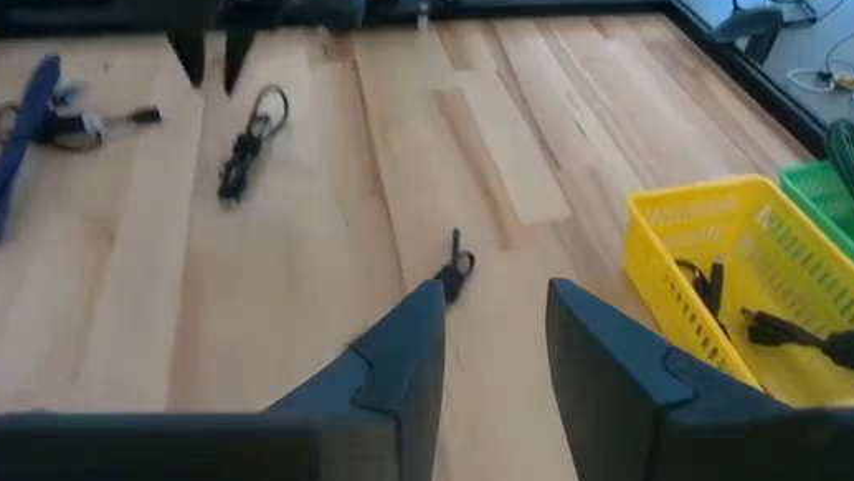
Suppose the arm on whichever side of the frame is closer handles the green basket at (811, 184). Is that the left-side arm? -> no
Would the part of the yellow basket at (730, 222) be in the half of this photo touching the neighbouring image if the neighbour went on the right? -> yes
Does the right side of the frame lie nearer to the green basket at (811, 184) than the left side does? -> yes
